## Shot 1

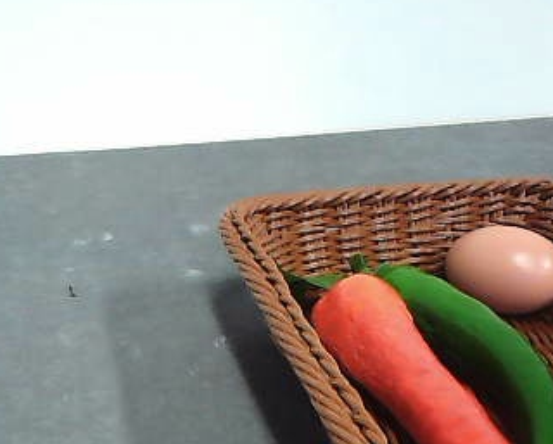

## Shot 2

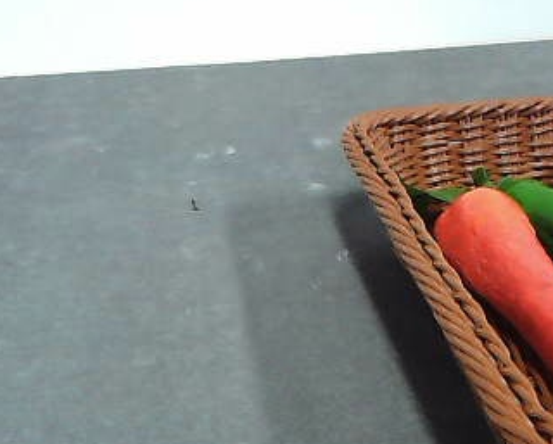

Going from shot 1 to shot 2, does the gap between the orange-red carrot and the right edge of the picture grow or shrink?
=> Shrink.
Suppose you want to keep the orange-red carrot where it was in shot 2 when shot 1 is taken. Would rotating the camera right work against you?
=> Yes.
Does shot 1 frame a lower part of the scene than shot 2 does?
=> No.
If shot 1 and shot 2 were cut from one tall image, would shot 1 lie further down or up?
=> Up.
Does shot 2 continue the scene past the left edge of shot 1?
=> Yes.
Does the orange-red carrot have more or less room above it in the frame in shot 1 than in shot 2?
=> More.
